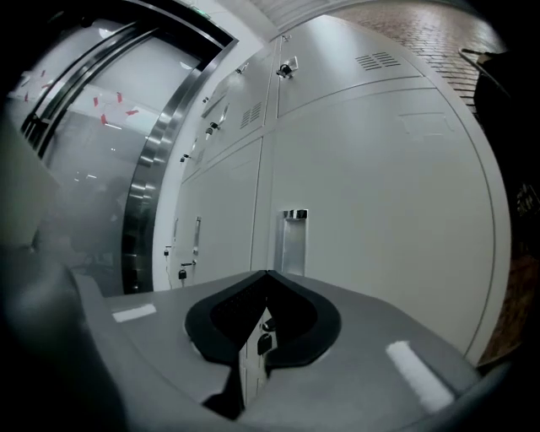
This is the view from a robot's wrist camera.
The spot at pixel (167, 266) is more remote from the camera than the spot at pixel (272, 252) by 323 mm.
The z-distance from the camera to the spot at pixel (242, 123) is 284 mm.
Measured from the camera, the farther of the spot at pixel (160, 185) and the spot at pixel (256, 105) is the spot at pixel (160, 185).
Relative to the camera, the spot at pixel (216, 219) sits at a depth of 266 mm.
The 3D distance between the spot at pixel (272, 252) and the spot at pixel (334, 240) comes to 79 mm.
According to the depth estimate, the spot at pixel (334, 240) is 117 mm from the camera.
